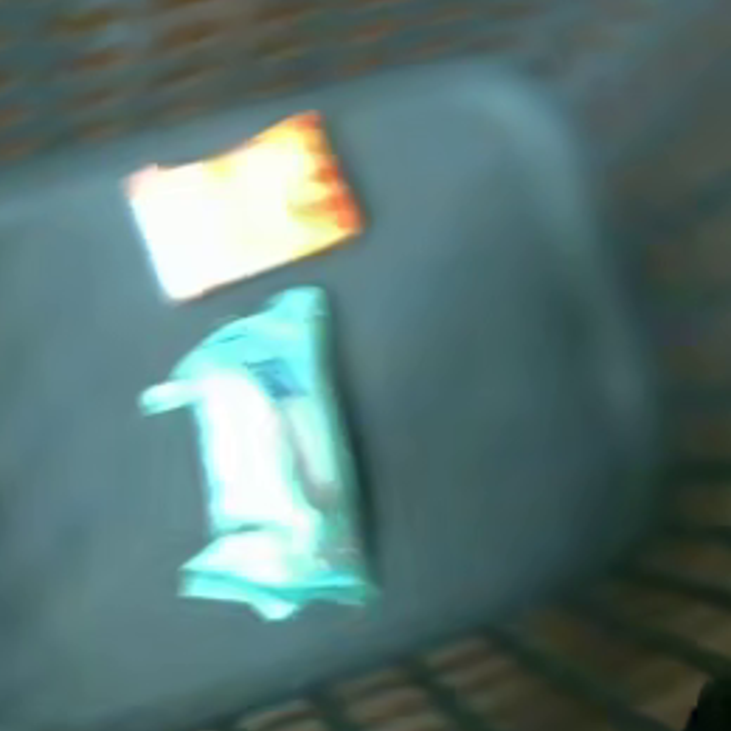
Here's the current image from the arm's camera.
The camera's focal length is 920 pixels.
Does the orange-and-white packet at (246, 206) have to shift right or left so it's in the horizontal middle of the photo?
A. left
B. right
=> B.
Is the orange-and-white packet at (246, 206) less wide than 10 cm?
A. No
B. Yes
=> B.
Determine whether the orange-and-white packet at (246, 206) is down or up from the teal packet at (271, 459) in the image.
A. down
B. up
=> B.
